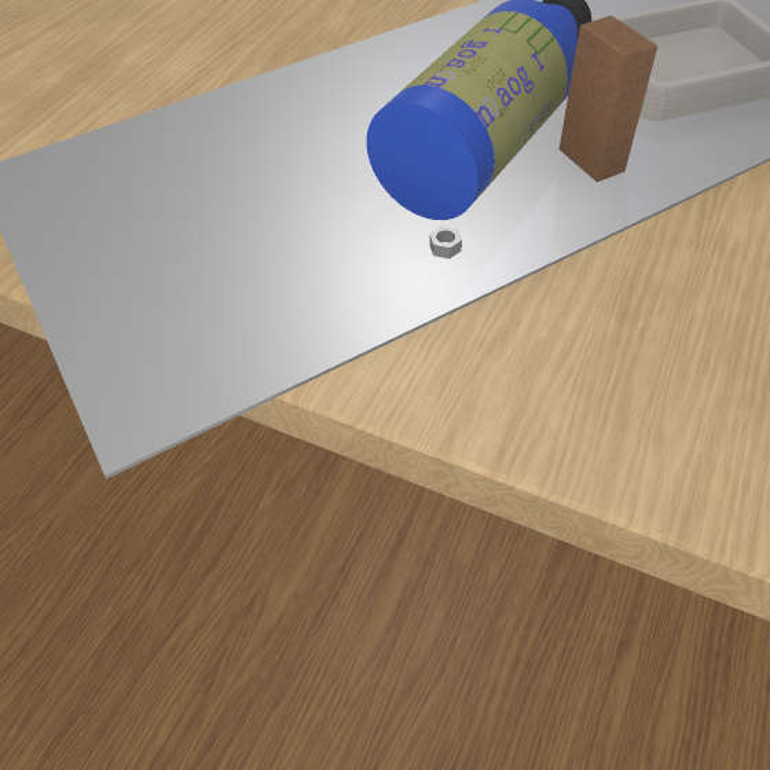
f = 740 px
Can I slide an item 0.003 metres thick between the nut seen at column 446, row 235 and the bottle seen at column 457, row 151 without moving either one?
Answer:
Yes.
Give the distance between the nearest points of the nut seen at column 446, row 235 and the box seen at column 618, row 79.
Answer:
Approximately 0.079 metres.
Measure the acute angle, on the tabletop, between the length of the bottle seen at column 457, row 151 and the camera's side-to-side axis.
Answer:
Approximately 57 deg.
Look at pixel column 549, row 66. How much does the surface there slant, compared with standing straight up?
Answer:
Approximately 33 deg.
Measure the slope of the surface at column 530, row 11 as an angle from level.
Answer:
Approximately 6 deg.
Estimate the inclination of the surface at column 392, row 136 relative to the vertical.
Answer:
Approximately 0 deg.
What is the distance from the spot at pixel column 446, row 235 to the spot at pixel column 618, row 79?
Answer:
Approximately 0.097 metres.
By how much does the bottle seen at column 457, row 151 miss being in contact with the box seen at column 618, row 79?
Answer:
Approximately 0.005 metres.
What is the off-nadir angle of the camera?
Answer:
Approximately 38 deg.
